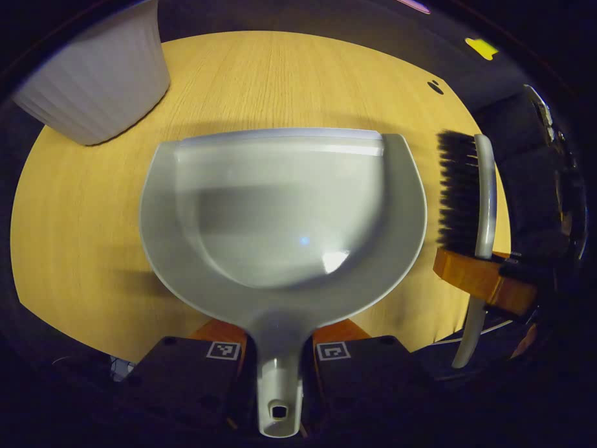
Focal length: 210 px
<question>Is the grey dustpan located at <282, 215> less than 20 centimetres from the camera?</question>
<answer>Yes</answer>
